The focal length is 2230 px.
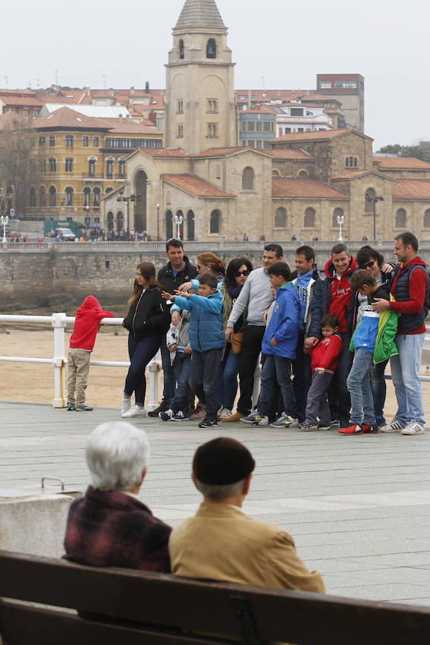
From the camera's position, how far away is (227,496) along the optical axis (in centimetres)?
550

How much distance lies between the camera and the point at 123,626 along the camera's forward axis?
17.4ft

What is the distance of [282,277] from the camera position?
1736cm

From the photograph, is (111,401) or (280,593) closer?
(280,593)

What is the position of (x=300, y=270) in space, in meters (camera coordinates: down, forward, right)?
(-0.42, 17.66, 0.68)

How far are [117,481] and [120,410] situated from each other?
547 inches

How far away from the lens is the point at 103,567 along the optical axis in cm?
546

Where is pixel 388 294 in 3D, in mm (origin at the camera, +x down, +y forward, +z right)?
(-212, 16593, 1291)

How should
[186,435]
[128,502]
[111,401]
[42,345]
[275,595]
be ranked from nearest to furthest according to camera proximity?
1. [275,595]
2. [128,502]
3. [186,435]
4. [111,401]
5. [42,345]

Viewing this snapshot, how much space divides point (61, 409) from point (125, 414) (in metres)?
1.28

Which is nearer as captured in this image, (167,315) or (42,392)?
(167,315)

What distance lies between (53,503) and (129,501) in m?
0.68

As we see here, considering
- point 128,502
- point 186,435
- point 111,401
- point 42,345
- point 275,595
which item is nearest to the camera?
point 275,595

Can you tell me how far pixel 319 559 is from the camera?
9094 millimetres

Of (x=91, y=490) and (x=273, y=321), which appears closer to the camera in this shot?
(x=91, y=490)

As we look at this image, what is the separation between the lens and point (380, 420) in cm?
1723

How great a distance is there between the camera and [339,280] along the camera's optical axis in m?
17.5

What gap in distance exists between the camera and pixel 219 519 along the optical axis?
5.48 metres

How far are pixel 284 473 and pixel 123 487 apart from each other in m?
7.60

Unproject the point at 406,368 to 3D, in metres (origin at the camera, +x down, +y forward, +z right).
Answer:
(0.34, 16.41, 1.41)

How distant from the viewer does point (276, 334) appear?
17.2 meters

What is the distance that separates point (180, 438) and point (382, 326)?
1.68 meters

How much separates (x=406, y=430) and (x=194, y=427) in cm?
184
